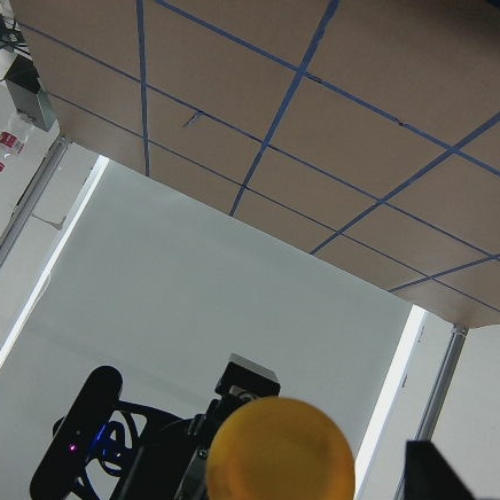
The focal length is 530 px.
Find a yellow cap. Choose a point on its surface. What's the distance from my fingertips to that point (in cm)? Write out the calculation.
Where the fingertips would meet: at (284, 467), depth ≈ 16.0 cm
Yellow cap: at (280, 459), depth ≈ 19.3 cm
Forward = object depth − fingertip depth = 19.3 − 16.0 = 3.3 cm
Right of the fingertips ≈ 0.1 cm
Down from the fingertips ≈ 0.9 cm
Straight-line distance = √(forward² + right² + down²) = √(3.3² + 0.1² + 0.9²) = 3.4 cm
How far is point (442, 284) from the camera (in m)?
1.25
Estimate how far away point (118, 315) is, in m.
2.39
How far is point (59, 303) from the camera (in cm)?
236.9
